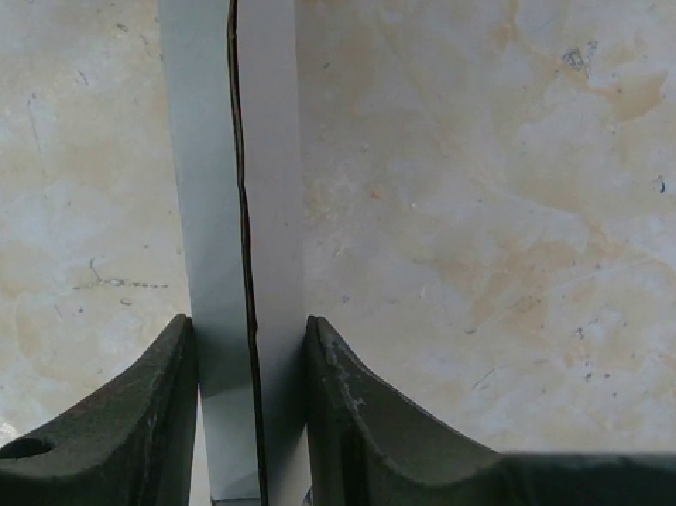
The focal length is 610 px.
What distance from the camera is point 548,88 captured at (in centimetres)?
21.0

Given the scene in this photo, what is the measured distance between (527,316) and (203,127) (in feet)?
0.541

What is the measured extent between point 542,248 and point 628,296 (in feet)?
0.138

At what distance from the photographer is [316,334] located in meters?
0.127

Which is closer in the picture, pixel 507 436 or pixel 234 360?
pixel 234 360

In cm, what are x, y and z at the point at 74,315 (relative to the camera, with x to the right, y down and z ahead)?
(-9.3, 2.2, 20.7)

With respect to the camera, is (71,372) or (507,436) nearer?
(71,372)

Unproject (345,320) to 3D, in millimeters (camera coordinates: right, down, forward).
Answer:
(2, 25, 226)

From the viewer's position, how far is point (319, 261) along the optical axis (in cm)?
21.6

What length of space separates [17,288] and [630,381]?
23.6 cm

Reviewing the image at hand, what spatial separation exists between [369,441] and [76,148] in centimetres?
15.5

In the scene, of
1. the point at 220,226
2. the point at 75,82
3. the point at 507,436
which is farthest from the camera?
the point at 507,436

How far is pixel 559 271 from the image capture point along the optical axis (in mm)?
234

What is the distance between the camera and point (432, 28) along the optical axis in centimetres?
19.6

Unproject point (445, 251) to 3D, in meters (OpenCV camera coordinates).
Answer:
(0.038, -0.001, 0.223)

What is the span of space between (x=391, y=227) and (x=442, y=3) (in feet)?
0.244

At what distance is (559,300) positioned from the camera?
23.8cm

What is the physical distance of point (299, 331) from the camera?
0.428 ft

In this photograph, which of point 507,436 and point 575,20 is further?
point 507,436

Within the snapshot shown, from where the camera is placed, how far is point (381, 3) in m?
0.191

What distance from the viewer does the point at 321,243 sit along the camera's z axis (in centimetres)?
21.4

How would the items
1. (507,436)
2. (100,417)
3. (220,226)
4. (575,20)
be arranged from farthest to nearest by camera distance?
(507,436)
(575,20)
(220,226)
(100,417)

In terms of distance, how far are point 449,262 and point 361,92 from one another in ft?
0.227
